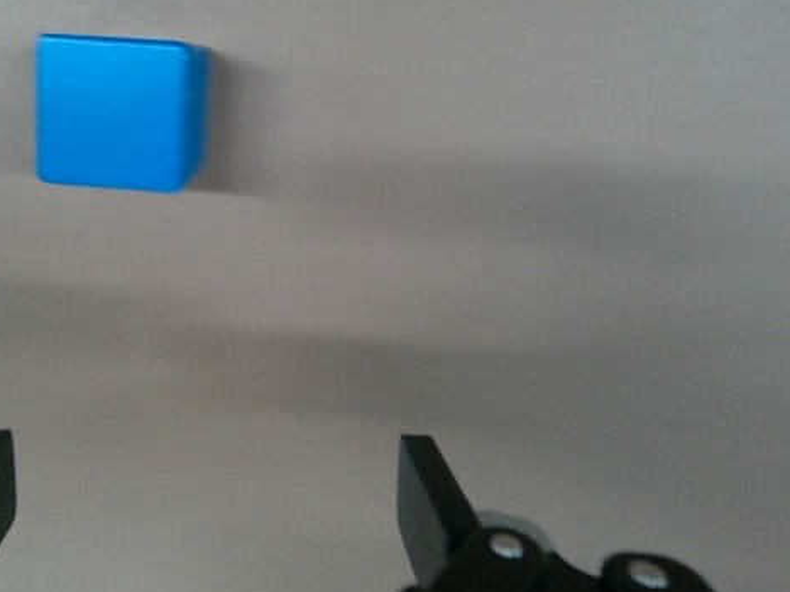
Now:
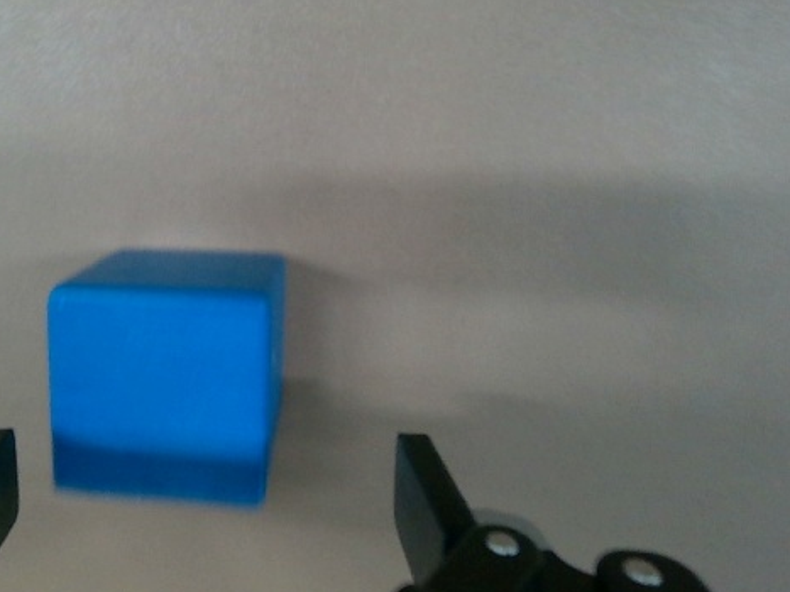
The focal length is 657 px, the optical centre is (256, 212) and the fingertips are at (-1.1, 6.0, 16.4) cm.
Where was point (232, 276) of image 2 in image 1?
[169, 46]
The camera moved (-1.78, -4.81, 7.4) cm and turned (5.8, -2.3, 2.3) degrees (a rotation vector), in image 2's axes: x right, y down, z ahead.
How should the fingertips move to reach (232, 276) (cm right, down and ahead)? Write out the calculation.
Same point in image 1: (169, 46)
Lens distortion: small
Corrected for the turn = (169, 46) rotated by (-5.8, 2.3, -2.3) degrees = (192, 119)
Parallax in y = 119 - 276 = -157 px
Pixels from centre = 119 - 212 = -93 px
Depth = (focal length * move down - pixels from centre * move ahead) / parallax = (657 * (-4.81) - (-93) * 7.4) / (-157) = (-3160.17 - (-688.2)) / (-157) = -2471.97 / (-157) = 15.7 cm
Right of the camera = (x - centre x) * depth / focal length = (232 - 256) * 15.7 / 657 = -0.6 cm
Down from the camera = (y - centre y) * depth / focal length = (276 - 212) * 15.7 / 657 = 1.5 cm
Offset = (right, down, depth) - fingertips = (-0.6, 1.5, 15.7) - (-1.1, 6.0, 16.4) = (0.5, -4.5, -0.7) cm
Would closing now pinch that exact spot? no
